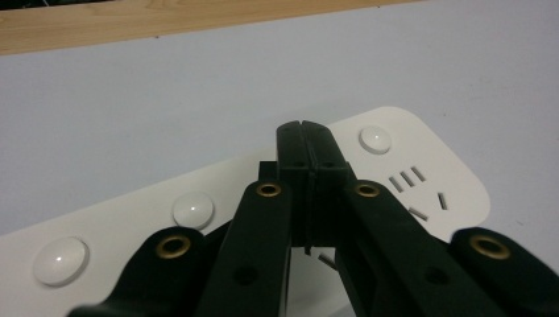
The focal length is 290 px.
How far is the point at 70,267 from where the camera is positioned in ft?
0.28

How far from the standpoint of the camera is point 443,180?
0.398 feet

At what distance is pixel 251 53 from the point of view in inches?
8.36

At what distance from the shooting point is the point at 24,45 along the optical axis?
222 mm

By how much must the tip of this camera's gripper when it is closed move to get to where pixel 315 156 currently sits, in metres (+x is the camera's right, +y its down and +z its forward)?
(0.001, -0.003, -0.026)

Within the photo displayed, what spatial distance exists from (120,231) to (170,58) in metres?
0.14

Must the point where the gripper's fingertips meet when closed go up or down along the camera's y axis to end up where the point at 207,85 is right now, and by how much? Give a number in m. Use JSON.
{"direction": "up", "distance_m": 0.050}

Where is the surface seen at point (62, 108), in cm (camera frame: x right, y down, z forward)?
(-12.7, -2.9, 16.6)

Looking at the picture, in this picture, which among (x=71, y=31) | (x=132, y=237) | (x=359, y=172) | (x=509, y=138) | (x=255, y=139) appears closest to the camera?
(x=132, y=237)

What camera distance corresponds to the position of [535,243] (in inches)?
5.71

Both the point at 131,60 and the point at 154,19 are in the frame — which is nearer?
the point at 131,60

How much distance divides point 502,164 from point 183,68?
21.5 centimetres

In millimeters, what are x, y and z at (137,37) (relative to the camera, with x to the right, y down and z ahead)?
(-121, -103, 241)

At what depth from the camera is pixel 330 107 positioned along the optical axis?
7.40 inches

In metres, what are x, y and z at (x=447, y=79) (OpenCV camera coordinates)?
(0.129, -0.061, 0.219)

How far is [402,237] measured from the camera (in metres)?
0.06

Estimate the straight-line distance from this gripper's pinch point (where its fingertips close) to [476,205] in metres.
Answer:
0.07

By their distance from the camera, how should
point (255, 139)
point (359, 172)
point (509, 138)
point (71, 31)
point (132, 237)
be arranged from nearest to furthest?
1. point (132, 237)
2. point (359, 172)
3. point (255, 139)
4. point (509, 138)
5. point (71, 31)

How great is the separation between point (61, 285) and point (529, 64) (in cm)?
34.2

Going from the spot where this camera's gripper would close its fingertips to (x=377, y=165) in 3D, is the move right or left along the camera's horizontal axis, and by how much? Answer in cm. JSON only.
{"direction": "right", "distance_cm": 3.2}

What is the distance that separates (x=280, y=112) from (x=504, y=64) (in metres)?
0.20

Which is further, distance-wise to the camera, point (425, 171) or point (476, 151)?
point (476, 151)

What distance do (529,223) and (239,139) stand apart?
0.16 metres

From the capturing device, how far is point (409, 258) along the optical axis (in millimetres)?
54

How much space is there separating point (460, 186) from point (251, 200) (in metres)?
0.10

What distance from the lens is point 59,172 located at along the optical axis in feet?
0.47

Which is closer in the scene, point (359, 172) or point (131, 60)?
point (359, 172)
